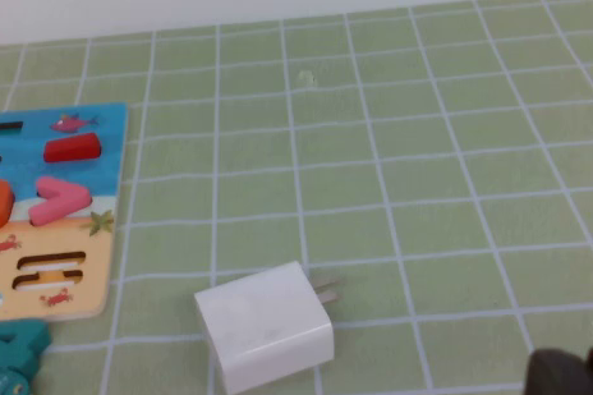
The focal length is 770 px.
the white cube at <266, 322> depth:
0.339 m
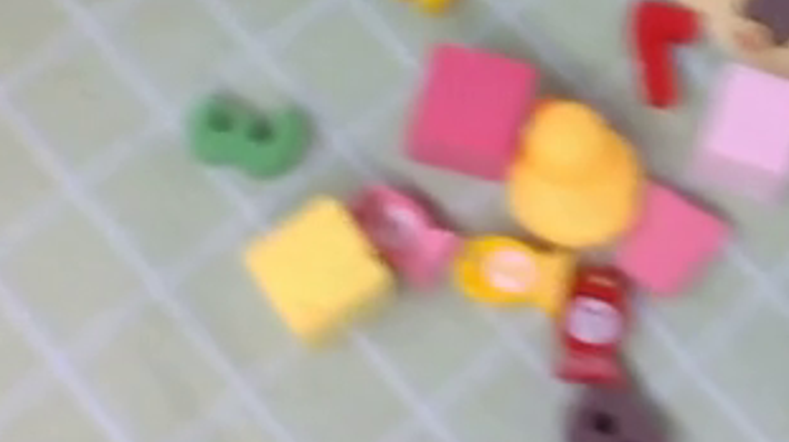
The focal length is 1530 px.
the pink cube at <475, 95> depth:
0.527 m
